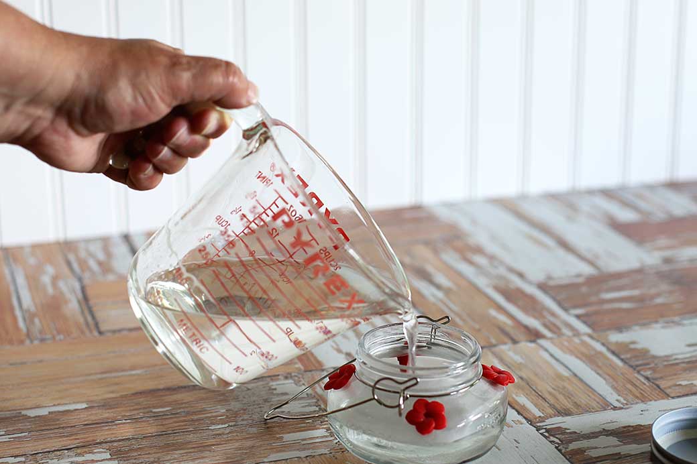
estimated 3D distance, the pyrex measuring cup at pixel (x=263, y=262) to the bent wire handle at pixel (x=373, y=387):
7 cm.
the pyrex measuring cup at pixel (x=263, y=262) depth:
56 cm.
pixel (x=545, y=344) distance from the glass jar at pixel (x=416, y=399):
15 cm.
pixel (x=36, y=369) ↔ pixel (x=150, y=435) distance:
9 cm.
